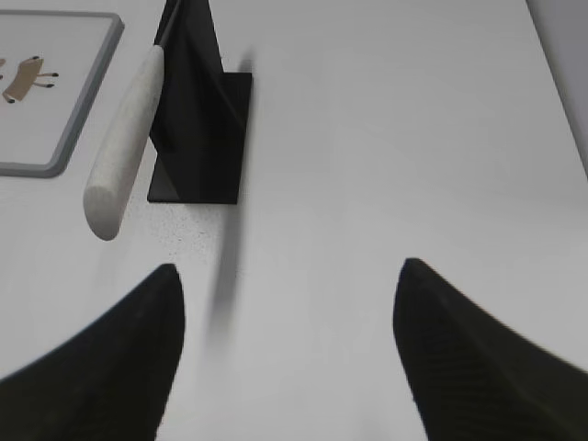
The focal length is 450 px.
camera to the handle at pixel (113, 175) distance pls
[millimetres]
226 mm
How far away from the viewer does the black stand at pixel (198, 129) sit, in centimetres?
36.6 cm
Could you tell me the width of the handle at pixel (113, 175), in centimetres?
1.9 cm
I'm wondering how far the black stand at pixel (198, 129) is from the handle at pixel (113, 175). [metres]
0.148 m
